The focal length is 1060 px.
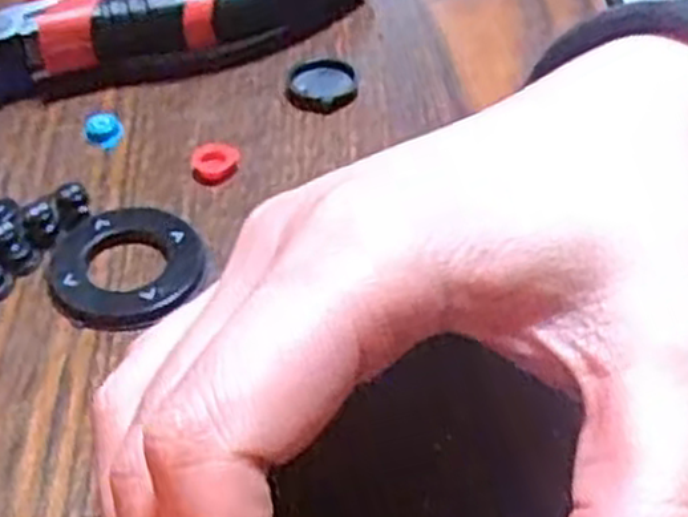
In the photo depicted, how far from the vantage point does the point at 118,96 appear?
274 mm

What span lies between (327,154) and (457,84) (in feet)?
0.15

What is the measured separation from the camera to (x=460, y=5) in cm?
30.4

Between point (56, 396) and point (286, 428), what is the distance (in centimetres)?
8.5

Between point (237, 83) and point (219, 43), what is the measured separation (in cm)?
1.2

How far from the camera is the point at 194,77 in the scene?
0.925 ft

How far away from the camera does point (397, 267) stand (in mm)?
144

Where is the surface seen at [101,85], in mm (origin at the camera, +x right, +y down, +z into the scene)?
(-63, -45, 276)

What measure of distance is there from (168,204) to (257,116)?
3.6 centimetres

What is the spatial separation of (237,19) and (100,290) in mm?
92

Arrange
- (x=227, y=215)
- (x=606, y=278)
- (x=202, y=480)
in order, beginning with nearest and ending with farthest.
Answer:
1. (x=202, y=480)
2. (x=606, y=278)
3. (x=227, y=215)

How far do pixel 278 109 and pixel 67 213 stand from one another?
61 millimetres

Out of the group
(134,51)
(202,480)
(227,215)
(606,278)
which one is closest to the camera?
(202,480)

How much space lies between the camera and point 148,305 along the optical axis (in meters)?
0.22

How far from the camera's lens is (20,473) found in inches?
7.67

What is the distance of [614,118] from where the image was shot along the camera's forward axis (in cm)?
19.2

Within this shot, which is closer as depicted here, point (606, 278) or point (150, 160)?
point (606, 278)

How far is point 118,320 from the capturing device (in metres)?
0.22

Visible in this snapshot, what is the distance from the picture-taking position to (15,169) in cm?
25.6

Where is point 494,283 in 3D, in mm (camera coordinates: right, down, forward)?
(21, 4, 152)

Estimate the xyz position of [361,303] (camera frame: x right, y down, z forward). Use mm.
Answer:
(2, 6, 142)

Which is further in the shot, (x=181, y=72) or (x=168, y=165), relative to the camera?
(x=181, y=72)

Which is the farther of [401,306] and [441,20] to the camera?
[441,20]
